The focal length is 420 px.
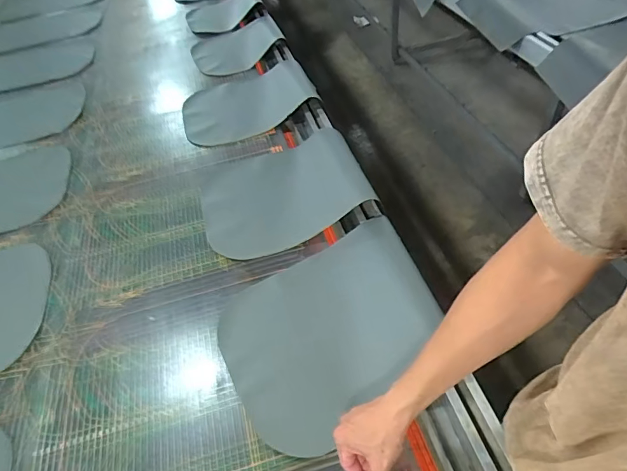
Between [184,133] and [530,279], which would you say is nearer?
[530,279]

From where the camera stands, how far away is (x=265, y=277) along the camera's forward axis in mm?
826

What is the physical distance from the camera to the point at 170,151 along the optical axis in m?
1.18

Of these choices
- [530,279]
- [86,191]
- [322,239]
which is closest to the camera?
[530,279]

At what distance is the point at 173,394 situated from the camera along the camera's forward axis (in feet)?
2.23

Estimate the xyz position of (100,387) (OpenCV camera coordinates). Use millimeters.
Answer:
(-354, 253, 698)

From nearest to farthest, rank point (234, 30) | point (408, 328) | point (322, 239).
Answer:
point (408, 328) → point (322, 239) → point (234, 30)

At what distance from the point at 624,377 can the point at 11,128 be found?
6.263 feet

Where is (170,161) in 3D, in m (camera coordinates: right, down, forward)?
(-0.386, -0.198, 1.136)

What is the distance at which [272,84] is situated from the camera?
144.7 cm

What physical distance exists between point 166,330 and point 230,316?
12.1 cm

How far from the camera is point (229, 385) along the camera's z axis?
680 millimetres

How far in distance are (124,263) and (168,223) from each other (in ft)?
0.43

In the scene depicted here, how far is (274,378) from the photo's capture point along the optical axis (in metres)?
0.69

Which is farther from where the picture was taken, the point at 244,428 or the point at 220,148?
the point at 220,148

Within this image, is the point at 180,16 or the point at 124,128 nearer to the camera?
the point at 124,128

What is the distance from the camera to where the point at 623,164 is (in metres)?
0.26

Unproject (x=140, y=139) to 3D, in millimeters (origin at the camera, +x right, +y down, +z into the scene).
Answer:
(-511, -283, 1244)

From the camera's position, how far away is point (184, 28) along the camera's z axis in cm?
193.2

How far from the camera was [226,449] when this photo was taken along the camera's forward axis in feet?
2.01

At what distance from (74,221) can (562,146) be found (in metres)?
1.02

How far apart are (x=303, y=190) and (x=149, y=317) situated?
45.8cm

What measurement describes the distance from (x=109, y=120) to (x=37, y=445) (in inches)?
41.00
